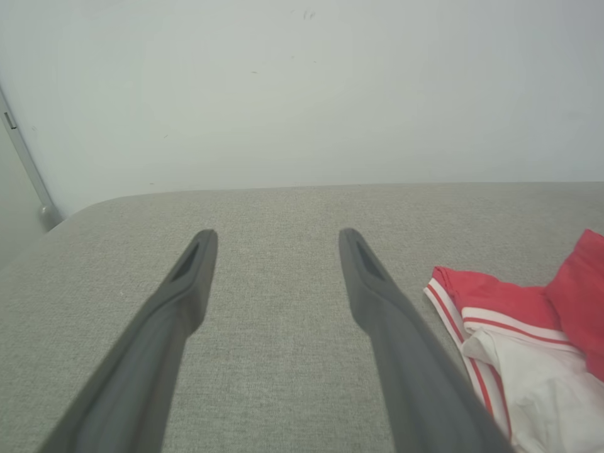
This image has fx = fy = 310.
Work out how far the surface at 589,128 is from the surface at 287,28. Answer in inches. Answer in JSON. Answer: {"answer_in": 26.0}
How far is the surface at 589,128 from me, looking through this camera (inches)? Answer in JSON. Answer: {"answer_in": 25.1}
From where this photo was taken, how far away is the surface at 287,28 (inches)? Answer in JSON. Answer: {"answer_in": 21.7}
